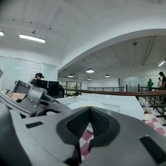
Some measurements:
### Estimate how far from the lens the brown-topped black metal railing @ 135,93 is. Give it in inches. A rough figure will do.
23 inches

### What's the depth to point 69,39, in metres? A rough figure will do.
2.52 metres

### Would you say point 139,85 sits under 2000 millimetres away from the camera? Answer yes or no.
no

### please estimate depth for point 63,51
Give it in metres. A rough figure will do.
3.20 metres

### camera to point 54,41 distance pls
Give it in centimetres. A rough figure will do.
253 centimetres

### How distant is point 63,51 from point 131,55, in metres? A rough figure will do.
4.88 metres

